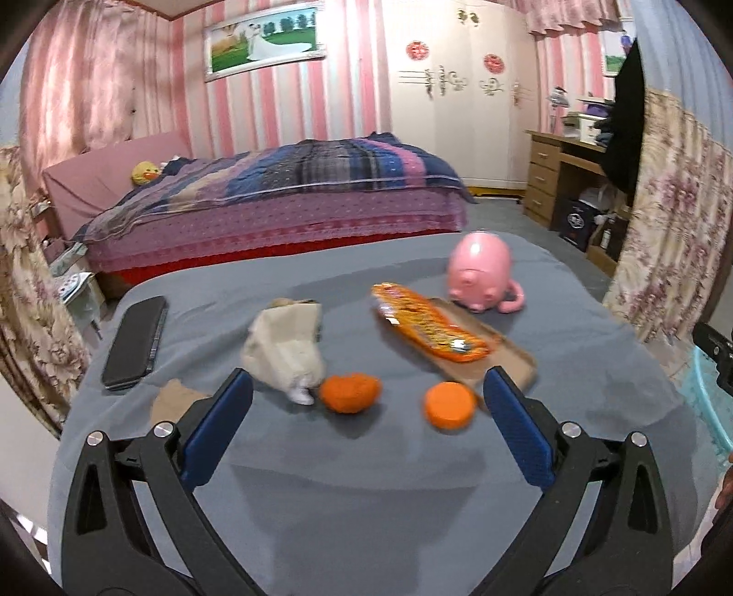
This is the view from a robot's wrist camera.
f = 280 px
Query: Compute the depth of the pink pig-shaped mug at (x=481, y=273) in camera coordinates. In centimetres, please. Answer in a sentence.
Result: Its depth is about 28.0 cm.
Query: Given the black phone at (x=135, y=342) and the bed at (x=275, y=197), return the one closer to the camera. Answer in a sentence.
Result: The black phone is the nearer one.
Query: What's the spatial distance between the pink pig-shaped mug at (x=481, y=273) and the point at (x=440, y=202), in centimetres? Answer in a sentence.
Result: I'd say 93.9 cm.
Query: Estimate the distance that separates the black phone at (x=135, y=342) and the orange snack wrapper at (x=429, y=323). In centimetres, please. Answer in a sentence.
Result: My estimate is 35.0 cm.
